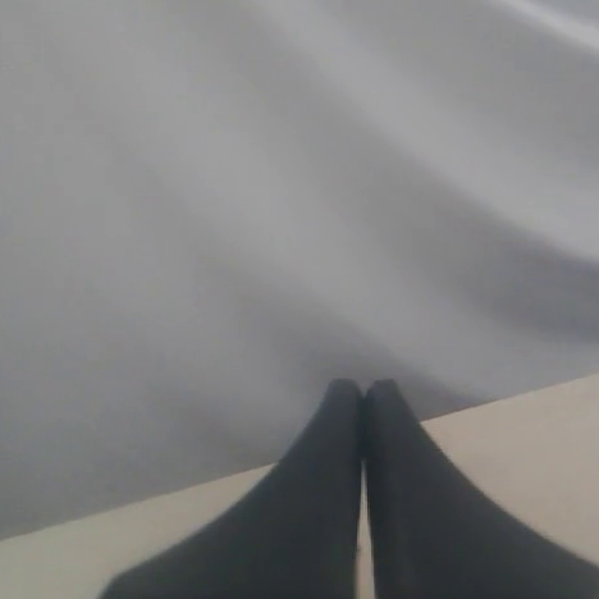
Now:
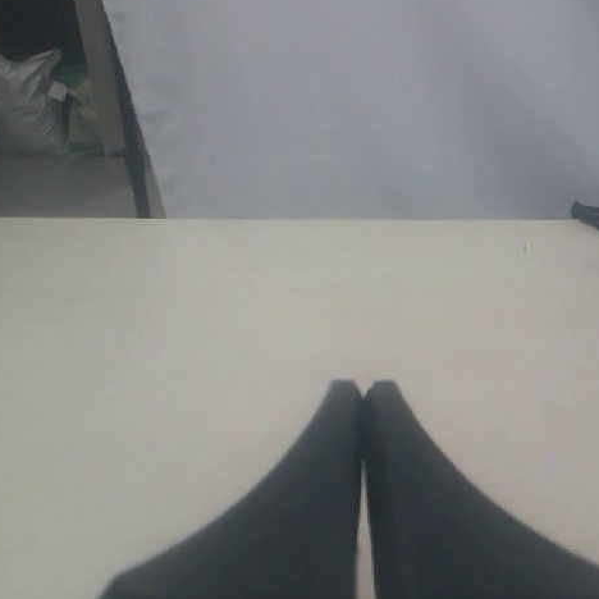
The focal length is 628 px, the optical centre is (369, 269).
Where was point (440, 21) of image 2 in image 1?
[207, 252]
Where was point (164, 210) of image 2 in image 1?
out of view
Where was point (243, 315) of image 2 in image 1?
out of view
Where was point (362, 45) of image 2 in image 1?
[130, 289]
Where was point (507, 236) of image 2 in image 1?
hidden
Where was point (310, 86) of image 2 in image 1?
[79, 339]
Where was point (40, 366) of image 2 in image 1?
out of view
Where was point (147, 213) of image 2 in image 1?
out of view
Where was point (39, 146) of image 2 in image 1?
out of view
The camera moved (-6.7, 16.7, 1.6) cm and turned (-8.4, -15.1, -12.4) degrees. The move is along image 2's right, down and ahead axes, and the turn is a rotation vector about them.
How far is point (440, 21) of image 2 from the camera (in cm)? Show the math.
In image 1: (207, 252)
Lens distortion: small
Corrected for the turn = (207, 252) rotated by (8.4, 15.1, 12.4) degrees = (391, 145)
Parallax in y = 145 − 21 = 124 px
Pixels from centre = 145 − 269 = -124 px
Depth = (focal length × move down − pixels from centre × move ahead) / parallax = (628 × 16.7 − (-124) × 1.6) / 124 = (10487.6 − (-198.4)) / 124 = 10686 / 124 = 86.2 cm
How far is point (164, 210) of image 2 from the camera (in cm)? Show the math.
In image 1: out of view, so can't triangulate
Estimated depth ≈ 100.1 cm
